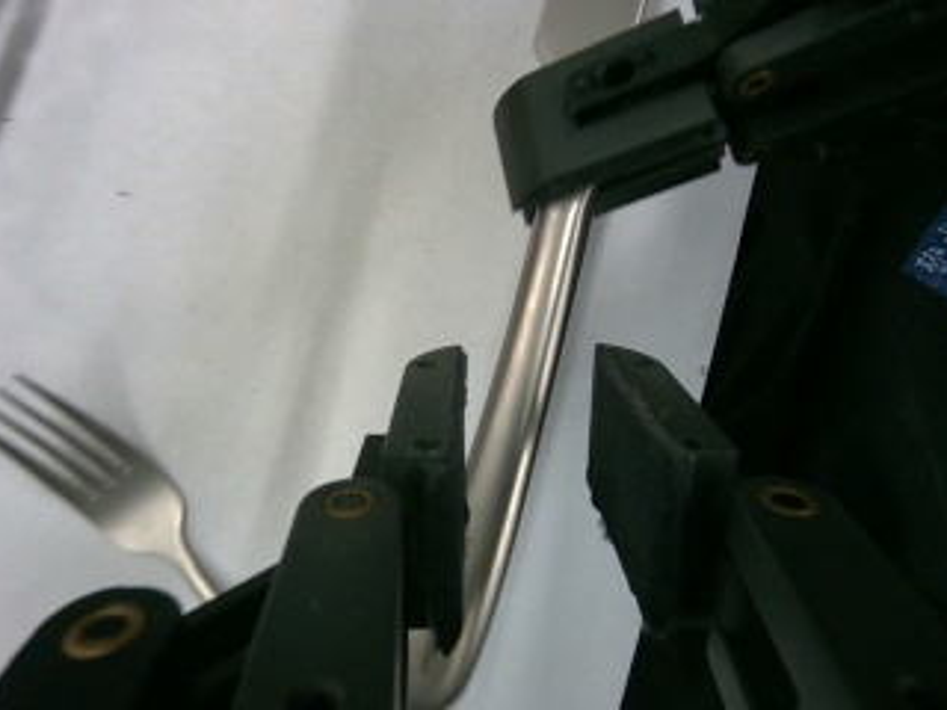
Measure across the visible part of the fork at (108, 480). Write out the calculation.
Physical size ≈ 2.4 cm
Endpoints: (82, 514), (135, 447)
Size in pixels = √((135 - 82)² + (514 - 447)²) = 85 px
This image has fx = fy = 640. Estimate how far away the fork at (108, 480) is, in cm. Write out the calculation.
Depth = focal length × physical size / size in pixels = 640 × 2.4 / 85 = 18.1 cm
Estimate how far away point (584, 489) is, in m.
0.214
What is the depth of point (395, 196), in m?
0.211
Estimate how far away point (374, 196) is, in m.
0.210
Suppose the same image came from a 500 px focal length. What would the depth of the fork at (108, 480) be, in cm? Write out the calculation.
Depth = focal length × physical size / size in pixels = 500 × 2.4 / 85 = 14.1 cm
